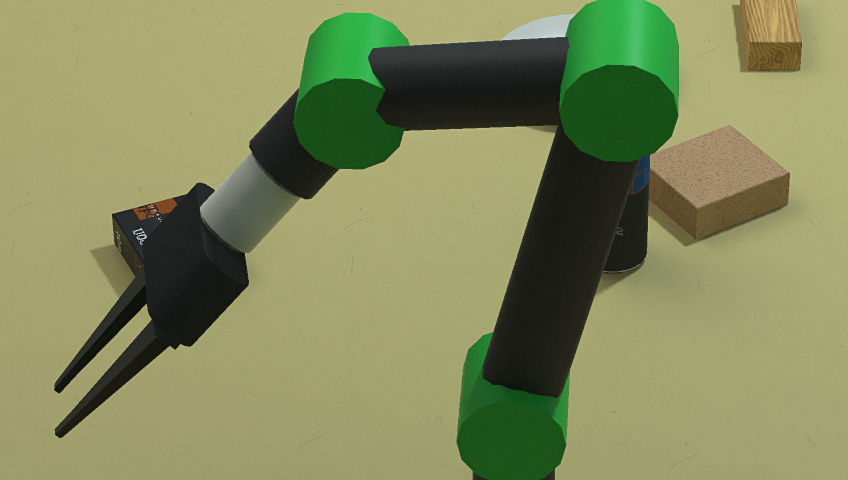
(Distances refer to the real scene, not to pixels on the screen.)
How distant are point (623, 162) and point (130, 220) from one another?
2.071 feet

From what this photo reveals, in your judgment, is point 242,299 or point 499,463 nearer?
point 499,463

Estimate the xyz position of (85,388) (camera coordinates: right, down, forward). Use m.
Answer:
(-0.244, 0.107, 2.329)

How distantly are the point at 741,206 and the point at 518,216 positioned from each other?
6.75 inches

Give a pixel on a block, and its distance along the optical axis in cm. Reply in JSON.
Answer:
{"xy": [771, 34], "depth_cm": 264.2}

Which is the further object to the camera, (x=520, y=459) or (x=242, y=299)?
(x=242, y=299)

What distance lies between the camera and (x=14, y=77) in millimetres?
2657

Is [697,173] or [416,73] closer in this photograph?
[416,73]

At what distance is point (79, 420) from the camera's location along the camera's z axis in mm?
2047

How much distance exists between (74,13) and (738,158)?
60.3cm

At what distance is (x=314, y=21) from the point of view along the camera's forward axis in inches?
107.06

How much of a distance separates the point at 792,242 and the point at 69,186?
1.853 feet

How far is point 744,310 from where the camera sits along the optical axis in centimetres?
239.2

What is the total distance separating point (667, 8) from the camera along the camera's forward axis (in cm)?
272.8

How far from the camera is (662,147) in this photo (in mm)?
2563

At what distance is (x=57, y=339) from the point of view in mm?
2376

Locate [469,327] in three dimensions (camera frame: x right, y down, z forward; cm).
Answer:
(3.4, 6.4, 238.0)

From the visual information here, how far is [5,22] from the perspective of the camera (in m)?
2.725
